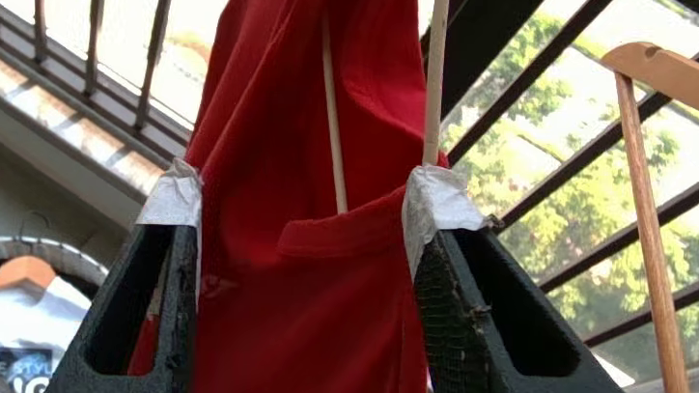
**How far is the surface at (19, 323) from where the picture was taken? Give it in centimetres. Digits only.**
90.6

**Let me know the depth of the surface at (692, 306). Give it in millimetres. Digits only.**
967

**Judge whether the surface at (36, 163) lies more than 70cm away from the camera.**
yep

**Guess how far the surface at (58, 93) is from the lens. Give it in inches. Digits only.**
45.9

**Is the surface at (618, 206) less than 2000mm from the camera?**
yep

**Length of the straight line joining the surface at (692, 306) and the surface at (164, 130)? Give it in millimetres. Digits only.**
913

